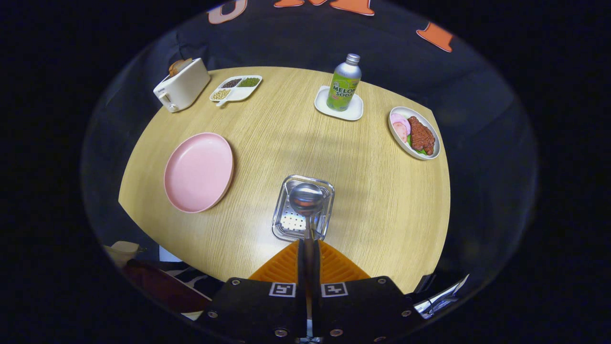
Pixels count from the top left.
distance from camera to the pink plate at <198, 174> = 0.30 m
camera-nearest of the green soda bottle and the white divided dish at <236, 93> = The green soda bottle
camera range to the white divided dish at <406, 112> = 0.39 m
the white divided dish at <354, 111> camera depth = 0.39 m
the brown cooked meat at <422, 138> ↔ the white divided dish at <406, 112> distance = 0.12 m
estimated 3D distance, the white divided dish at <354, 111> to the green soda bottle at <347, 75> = 0.15 m
